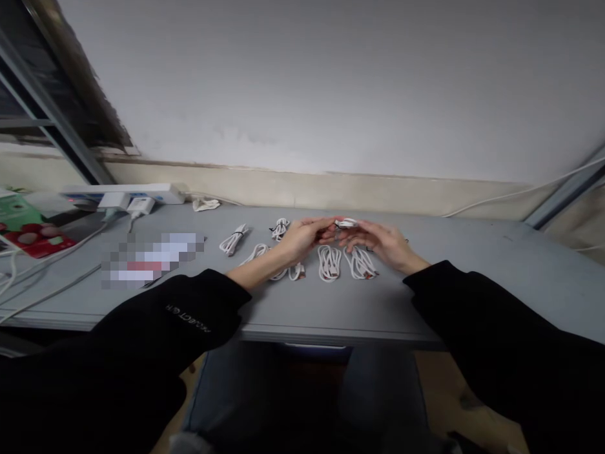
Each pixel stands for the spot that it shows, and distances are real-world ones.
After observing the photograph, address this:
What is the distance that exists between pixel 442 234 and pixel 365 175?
254mm

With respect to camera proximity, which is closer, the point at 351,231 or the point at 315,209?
the point at 351,231

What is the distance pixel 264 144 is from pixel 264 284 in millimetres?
393

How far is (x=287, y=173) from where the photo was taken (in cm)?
50.9

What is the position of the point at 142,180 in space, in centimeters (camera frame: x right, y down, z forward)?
(-41.6, -15.9, 56.1)

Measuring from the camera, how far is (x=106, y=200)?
48.2 centimetres

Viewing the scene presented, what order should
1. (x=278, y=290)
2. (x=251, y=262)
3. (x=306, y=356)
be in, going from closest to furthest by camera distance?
(x=251, y=262)
(x=278, y=290)
(x=306, y=356)

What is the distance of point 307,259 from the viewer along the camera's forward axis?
1.196 ft

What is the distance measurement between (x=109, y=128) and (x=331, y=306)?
0.658 meters

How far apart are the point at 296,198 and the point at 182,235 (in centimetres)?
28.3

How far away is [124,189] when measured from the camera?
499 mm

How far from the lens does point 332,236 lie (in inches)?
11.69

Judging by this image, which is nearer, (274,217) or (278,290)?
(278,290)

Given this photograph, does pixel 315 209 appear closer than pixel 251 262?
No

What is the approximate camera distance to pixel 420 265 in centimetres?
25.6

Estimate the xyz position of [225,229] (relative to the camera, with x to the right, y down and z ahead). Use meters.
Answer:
(-0.168, 0.008, 0.458)

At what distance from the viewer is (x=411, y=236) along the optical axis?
0.431m

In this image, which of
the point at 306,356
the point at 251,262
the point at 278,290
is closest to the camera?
the point at 251,262

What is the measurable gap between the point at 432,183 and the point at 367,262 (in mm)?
342

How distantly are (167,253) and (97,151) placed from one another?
1.373 feet

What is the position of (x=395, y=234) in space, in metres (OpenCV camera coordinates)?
(0.128, 0.014, 0.272)

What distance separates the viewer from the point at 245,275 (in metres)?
0.255

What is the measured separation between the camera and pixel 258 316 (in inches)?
10.18
